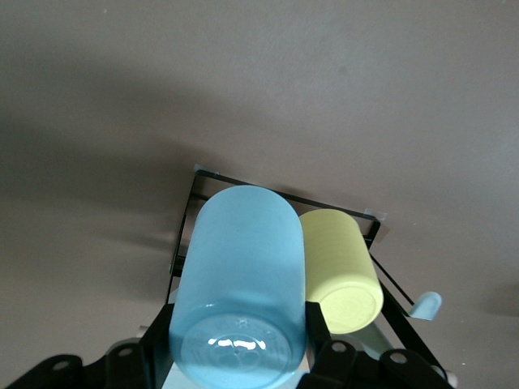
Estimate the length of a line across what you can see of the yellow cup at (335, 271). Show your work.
Actual size: about 9.9 cm
Endpoints: (315, 210), (356, 331)
Size in the image = sqrt((356 - 315)^2 + (331 - 210)^2) = 128 px
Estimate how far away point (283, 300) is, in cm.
12.1
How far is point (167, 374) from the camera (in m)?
0.138
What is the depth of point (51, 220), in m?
0.335
